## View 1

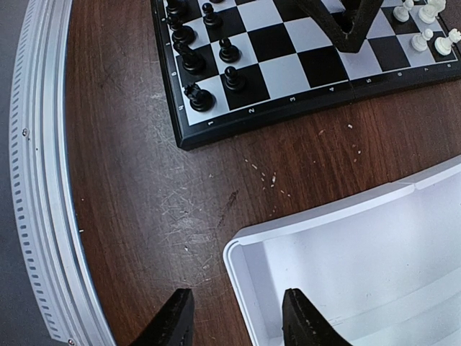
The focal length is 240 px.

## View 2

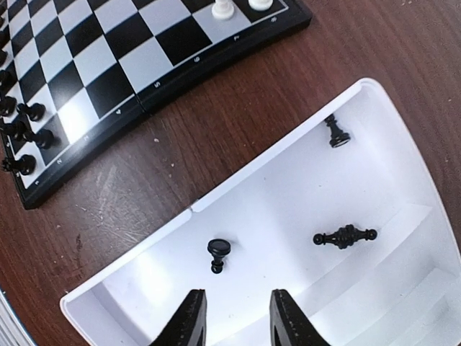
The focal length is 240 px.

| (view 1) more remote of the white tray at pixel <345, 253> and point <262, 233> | The white tray at pixel <345, 253> |
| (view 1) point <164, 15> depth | 19.2 cm |
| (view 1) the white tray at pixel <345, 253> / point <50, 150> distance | 31.6 cm |
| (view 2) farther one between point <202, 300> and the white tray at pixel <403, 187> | The white tray at pixel <403, 187> |
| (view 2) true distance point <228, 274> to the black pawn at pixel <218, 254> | 2.5 cm |
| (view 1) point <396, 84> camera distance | 15.8 cm |
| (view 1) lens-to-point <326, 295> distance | 17.1 cm |
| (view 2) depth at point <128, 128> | 16.3 cm |
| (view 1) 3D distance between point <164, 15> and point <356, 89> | 18.2 cm |
